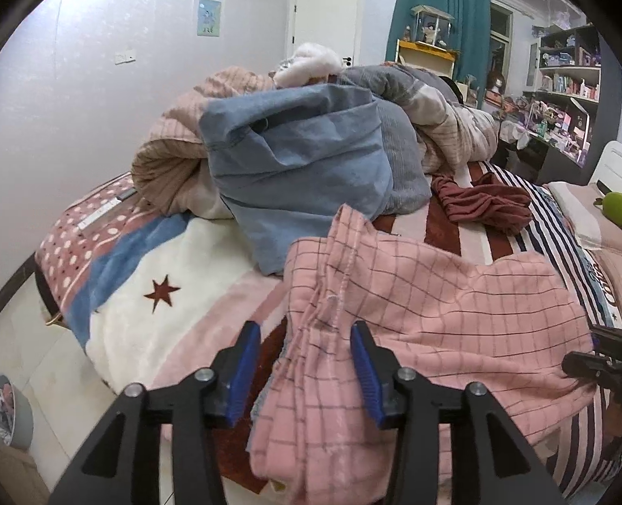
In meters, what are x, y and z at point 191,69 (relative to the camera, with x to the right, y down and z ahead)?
(-0.992, -1.560, 1.491)

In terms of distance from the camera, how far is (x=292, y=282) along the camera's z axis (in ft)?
0.46

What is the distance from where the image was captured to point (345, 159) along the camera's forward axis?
0.31 metres

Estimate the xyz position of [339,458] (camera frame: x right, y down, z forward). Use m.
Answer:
(0.011, 0.077, 0.069)

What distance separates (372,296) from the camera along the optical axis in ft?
0.47

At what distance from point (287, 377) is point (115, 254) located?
1.057 feet

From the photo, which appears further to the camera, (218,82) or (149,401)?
(218,82)

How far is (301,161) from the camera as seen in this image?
27.5 cm

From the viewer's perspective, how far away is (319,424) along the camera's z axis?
80 millimetres

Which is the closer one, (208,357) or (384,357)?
(384,357)

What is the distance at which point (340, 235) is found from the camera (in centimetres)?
14.8

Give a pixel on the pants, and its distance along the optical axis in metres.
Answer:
(429, 314), 0.149 metres

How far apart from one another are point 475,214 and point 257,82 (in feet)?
1.61

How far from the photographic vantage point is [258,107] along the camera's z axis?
22.4 centimetres

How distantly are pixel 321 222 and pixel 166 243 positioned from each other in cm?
22.3

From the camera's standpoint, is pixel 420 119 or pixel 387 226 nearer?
pixel 387 226

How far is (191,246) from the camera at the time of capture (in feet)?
1.04

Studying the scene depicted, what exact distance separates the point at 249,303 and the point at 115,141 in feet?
5.85

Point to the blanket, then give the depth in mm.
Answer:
[145, 322], 224 mm
